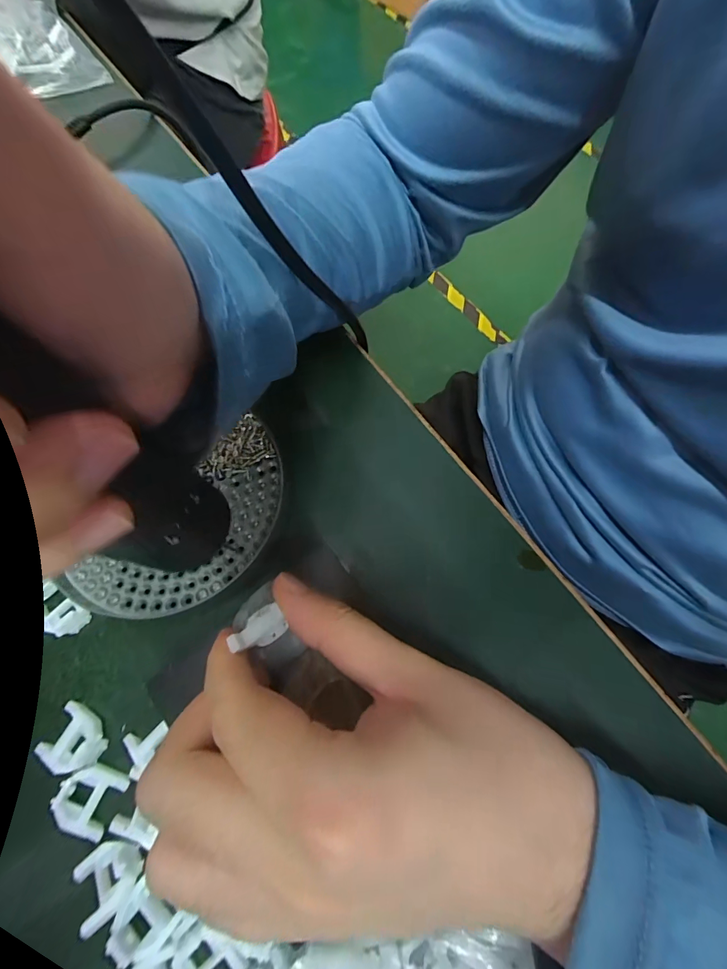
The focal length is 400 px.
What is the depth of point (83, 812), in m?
0.155
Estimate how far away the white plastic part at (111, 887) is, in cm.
15.2
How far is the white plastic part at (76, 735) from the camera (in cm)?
16.9
